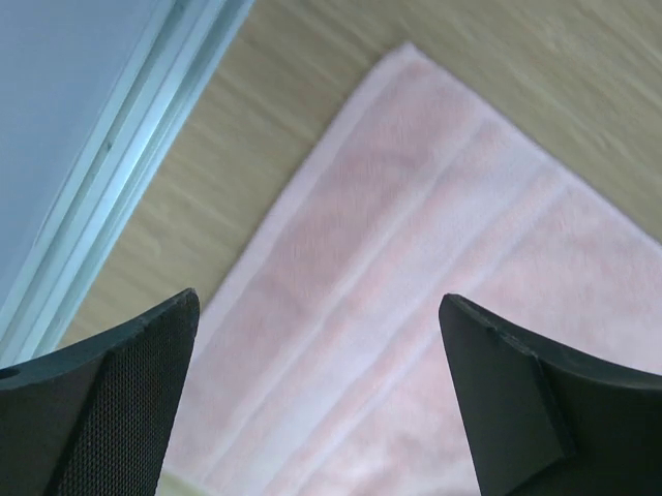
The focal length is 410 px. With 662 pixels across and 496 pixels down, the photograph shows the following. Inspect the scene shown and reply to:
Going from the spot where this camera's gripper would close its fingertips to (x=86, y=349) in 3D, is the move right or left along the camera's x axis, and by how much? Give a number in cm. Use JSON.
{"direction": "left", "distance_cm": 5.3}

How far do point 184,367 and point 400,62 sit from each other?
197 mm

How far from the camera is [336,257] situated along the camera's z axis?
0.871 ft

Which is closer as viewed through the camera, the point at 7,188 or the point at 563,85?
the point at 563,85

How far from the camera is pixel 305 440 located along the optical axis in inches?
12.10

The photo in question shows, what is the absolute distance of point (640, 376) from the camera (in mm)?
71

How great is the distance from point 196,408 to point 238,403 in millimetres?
33

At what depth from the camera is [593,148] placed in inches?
9.50

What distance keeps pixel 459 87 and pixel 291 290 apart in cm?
16.3

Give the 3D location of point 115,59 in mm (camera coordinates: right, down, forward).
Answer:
(-125, -110, 231)

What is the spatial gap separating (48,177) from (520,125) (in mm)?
294

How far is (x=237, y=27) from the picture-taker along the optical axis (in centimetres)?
23.0

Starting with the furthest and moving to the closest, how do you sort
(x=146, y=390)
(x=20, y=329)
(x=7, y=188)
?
(x=20, y=329) > (x=7, y=188) > (x=146, y=390)

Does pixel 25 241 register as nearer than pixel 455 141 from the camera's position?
No

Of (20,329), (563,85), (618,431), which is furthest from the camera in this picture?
(20,329)

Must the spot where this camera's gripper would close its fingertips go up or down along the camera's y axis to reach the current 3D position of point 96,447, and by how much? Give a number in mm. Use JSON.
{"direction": "down", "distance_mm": 23}

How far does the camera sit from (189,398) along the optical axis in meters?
0.30

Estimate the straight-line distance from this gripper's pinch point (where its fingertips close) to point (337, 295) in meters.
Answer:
0.12

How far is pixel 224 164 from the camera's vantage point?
0.824 feet

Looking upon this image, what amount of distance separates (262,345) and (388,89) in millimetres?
188

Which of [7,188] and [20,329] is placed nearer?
[7,188]

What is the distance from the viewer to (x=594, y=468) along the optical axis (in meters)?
0.07

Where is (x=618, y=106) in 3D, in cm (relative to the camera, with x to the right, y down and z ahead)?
(16.7, -8.4, 23.5)

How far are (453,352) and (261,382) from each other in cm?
19.3

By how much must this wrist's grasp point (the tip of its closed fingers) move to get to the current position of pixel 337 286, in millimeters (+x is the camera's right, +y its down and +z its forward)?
(7, 6, 122)

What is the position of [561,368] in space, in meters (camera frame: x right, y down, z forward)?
(0.044, 0.023, 0.078)

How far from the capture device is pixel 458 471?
1.016ft
